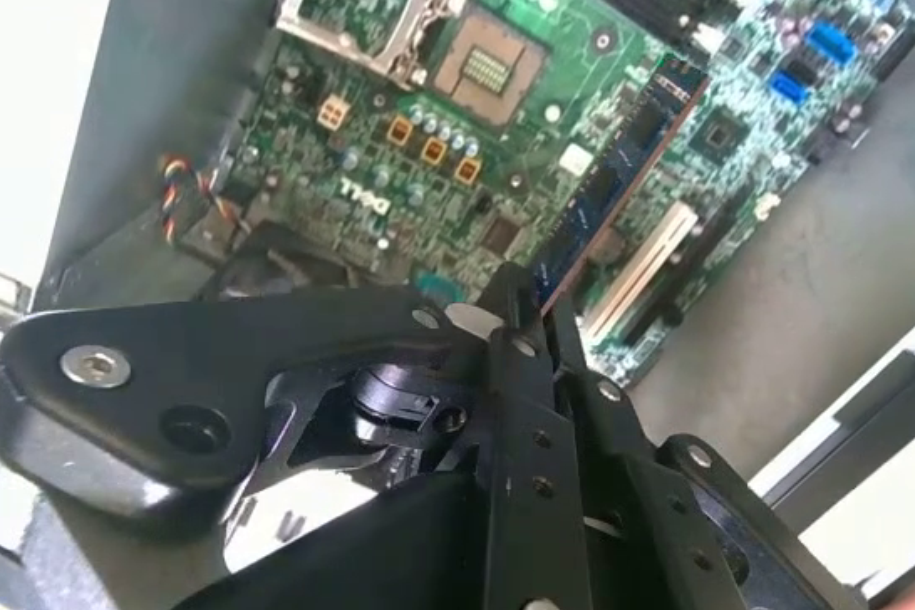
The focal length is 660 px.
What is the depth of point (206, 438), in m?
0.07
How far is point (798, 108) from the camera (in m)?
0.31
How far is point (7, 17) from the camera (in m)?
0.16
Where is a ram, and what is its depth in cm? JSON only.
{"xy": [615, 178], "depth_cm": 14.1}
